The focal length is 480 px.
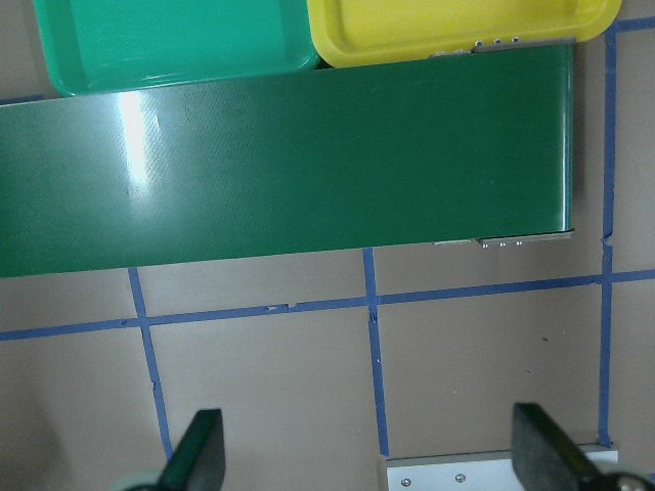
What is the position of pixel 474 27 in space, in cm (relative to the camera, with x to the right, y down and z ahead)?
(13.2, -20.0, 43.5)

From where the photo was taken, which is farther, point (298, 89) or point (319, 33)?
point (319, 33)

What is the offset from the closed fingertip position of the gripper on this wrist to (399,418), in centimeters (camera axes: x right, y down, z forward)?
(6.6, 13.5, 37.0)

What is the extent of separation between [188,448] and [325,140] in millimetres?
308

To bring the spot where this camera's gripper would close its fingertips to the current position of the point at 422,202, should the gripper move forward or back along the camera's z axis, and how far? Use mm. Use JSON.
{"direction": "forward", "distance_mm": 241}

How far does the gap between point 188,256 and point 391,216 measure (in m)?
0.180

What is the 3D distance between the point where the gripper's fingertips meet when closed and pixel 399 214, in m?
0.262

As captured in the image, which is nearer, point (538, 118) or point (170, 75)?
point (538, 118)

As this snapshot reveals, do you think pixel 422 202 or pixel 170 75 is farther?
pixel 170 75

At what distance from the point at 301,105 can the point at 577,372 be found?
402 millimetres

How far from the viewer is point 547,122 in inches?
15.15

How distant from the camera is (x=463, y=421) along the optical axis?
528mm

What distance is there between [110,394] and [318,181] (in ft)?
1.162

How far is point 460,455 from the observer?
21.10 inches

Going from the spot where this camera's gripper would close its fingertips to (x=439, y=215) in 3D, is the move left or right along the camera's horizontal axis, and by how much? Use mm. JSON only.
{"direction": "right", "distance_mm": 81}

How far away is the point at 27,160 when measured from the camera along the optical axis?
40.3 centimetres

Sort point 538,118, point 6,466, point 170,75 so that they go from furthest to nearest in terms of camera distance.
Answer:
point 6,466
point 170,75
point 538,118

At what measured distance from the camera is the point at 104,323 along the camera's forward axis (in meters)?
0.517

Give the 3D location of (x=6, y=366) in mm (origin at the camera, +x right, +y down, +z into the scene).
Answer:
(-365, 137, 535)

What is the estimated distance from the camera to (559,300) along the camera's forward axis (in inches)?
19.36

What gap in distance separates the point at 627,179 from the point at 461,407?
11.41 inches

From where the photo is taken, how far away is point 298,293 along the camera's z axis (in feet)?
1.642

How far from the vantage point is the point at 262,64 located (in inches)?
17.59

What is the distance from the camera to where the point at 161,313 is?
512 mm

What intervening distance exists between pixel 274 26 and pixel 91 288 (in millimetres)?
329

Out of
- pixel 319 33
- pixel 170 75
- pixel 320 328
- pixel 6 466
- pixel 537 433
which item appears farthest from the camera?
pixel 6 466

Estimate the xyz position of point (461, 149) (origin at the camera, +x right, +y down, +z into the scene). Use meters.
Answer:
(0.108, -0.079, 0.391)
